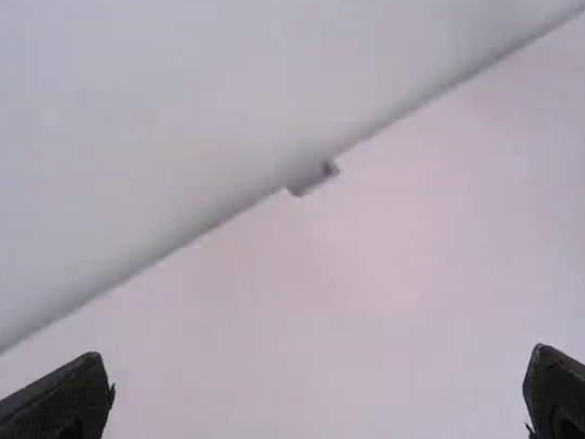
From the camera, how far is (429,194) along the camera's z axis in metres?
0.452

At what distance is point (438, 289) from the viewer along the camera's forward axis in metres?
0.373

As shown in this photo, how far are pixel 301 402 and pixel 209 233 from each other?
0.802 feet

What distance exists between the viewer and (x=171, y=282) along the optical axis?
482 millimetres

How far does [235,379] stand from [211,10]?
13.46 inches

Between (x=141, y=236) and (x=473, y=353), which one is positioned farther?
(x=141, y=236)

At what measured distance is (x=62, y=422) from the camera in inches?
3.16

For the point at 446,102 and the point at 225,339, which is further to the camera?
the point at 446,102

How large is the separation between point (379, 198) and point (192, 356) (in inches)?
9.94

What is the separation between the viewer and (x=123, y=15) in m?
0.379

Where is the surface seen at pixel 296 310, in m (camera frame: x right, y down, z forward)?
(0.004, 0.086, 0.405)

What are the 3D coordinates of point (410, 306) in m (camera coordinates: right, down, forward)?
(0.105, 0.077, 0.371)

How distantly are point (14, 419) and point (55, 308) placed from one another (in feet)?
1.681

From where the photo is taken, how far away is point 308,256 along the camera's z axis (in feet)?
1.464

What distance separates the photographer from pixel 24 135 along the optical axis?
1.321ft

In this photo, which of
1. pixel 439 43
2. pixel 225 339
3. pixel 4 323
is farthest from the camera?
pixel 439 43

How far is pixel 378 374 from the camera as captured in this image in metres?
0.340

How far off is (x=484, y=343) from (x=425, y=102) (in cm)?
36.9

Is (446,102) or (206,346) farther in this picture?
(446,102)

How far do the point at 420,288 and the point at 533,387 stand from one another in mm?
299

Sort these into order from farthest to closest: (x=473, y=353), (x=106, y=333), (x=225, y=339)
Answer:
1. (x=106, y=333)
2. (x=225, y=339)
3. (x=473, y=353)

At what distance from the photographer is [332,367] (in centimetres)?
35.6

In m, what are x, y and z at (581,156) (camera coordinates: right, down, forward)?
(0.299, -0.065, 0.422)
